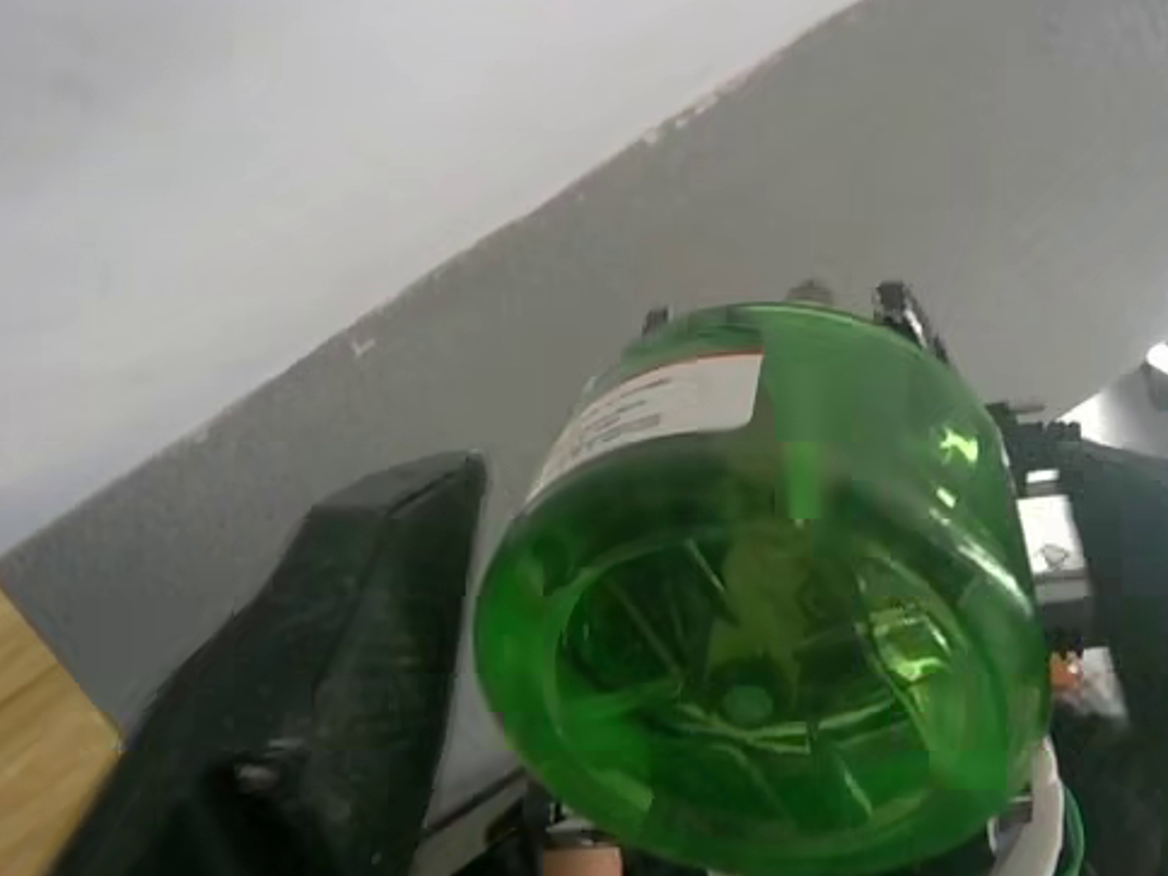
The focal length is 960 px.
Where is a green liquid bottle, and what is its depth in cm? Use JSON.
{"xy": [756, 594], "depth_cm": 8.0}
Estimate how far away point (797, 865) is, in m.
0.090
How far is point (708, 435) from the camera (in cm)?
8.0
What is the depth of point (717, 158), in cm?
65.8
